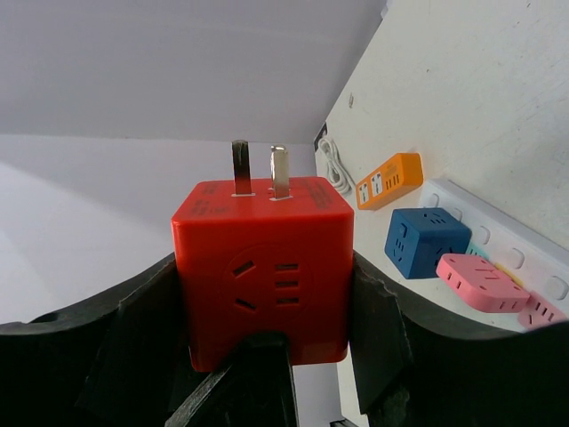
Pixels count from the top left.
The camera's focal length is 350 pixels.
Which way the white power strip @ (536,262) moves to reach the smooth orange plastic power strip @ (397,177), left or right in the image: left.
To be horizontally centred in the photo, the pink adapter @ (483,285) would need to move left.
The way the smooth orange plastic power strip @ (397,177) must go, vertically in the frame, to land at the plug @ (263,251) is down.
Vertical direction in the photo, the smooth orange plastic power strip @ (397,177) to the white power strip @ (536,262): down.
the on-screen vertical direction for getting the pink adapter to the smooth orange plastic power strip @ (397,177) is up
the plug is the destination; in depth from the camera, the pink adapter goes closer
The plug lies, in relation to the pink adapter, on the left side of it in the image.
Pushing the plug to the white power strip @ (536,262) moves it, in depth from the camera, farther
